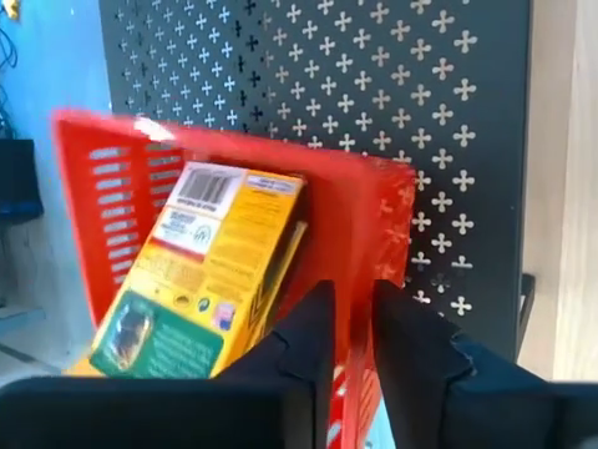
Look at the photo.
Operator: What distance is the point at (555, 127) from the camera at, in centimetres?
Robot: Approximately 25.1 centimetres
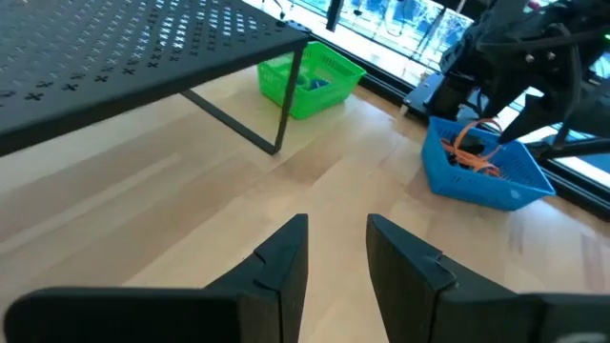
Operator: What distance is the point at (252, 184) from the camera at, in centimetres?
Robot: Approximately 35.1 centimetres
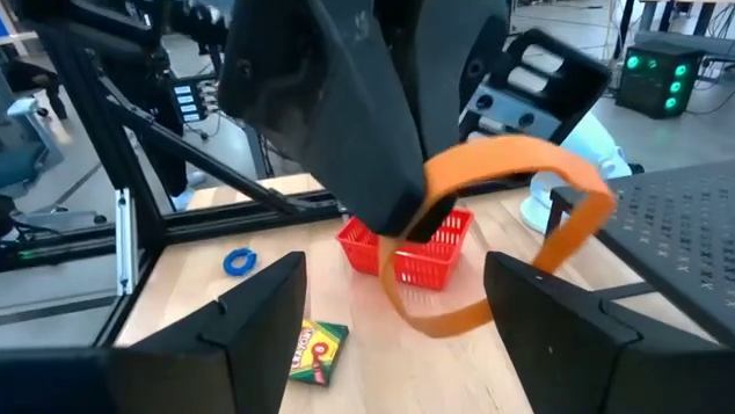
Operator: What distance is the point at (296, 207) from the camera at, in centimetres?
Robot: Approximately 61.9 centimetres
